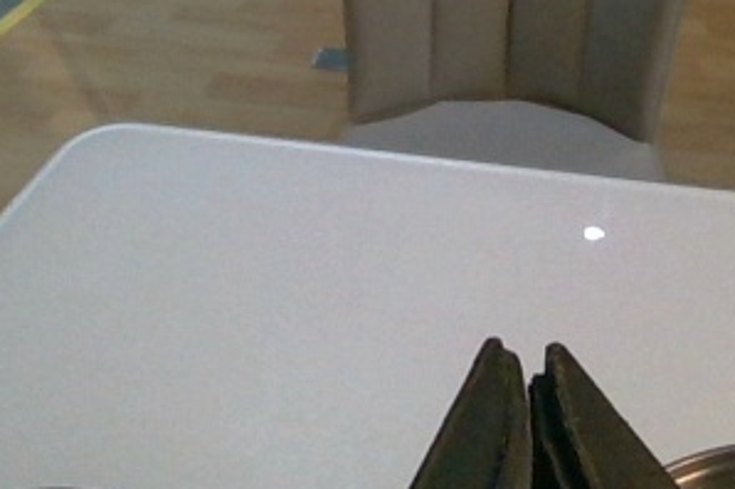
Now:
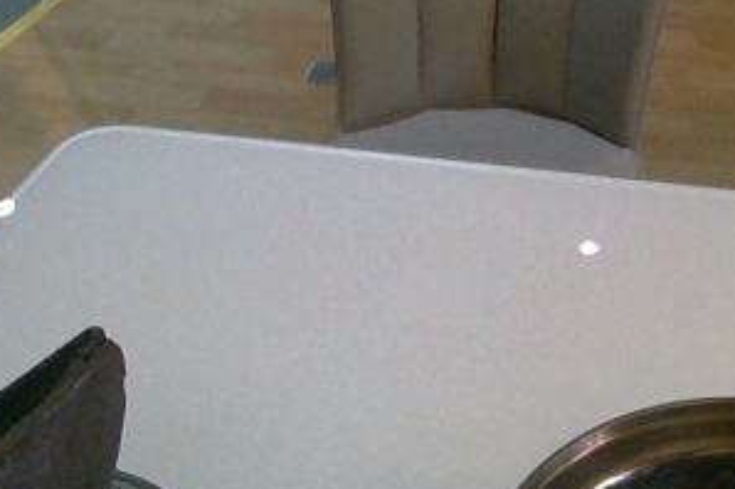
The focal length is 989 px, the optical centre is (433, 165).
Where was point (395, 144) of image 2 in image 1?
[409, 141]
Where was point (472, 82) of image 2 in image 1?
[485, 73]
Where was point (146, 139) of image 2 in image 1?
[156, 138]
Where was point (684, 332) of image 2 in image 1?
[718, 347]
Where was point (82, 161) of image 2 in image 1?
[90, 161]
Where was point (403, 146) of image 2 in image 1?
[415, 139]
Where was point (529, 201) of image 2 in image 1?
[553, 205]
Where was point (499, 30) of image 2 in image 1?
[513, 21]
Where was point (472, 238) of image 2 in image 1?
[495, 245]
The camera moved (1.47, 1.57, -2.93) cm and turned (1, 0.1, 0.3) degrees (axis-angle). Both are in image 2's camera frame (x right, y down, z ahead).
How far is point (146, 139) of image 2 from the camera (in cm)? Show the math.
In image 1: (156, 138)
Lens distortion: small
Without the rotation = (156, 138) rotated by (-1, -0.1, -0.3) degrees = (154, 157)
Disparity in y = 157 - 139 = 18 px
Pixels from centre = 157 - 165 = -8 px
Depth = (focal length * move down - pixels from centre * move ahead) / disparity = (989 * 1.57 - (-8) * (-2.93)) / 18 = (1552.73 - 23.44) / 18 = 1529.29 / 18 = 85.0 cm
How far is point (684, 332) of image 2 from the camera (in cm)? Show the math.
In image 1: (718, 347)
Lens distortion: small
Without the rotation = (718, 347) rotated by (-1, -0.1, -0.3) degrees = (718, 363)
Disparity in x = 718 - 684 = 34 px
Pixels from centre = 718 - 433 = 285 px
Depth = (focal length * move right - pixels from centre * move ahead) / disparity = (989 * 1.47 - 285 * (-2.93)) / 34 = (1453.83 - (-835.05)) / 34 = 2288.88 / 34 = 67.3 cm
